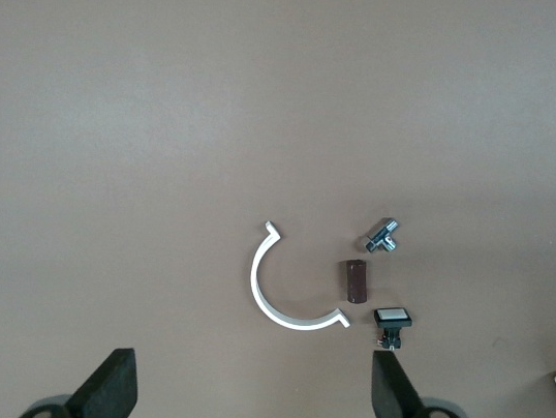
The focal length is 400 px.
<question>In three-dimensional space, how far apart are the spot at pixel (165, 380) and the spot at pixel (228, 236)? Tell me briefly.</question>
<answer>Somewhere around 262 mm.</answer>
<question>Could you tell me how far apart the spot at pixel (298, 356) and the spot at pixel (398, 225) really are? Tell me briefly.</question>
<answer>Somewhere around 261 mm.</answer>
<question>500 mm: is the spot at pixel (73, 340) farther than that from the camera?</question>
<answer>Yes.</answer>
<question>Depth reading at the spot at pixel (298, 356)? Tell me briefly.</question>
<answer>Looks like 633 mm.</answer>
